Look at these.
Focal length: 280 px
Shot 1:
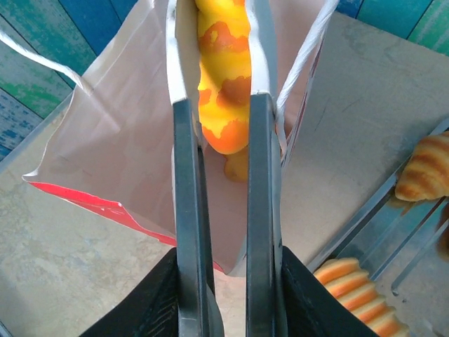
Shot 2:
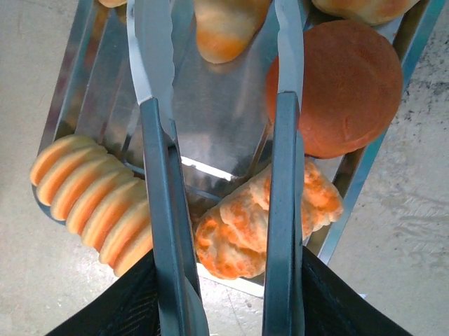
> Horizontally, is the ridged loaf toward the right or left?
left
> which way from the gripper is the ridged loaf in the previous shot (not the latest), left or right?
right
